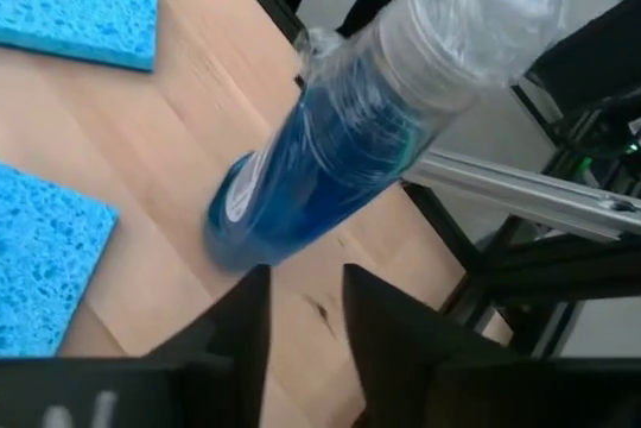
**An arrow in the image starts at the blue sponge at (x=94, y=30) and ends at the bottle at (x=397, y=82). Ignoring vertical movement, which way does it point, right or left?**
Right.

**Which edge of the blue sponge, left or right as the camera sees it, should a person grab to hold it at the end farthest from the gripper?**
Left.

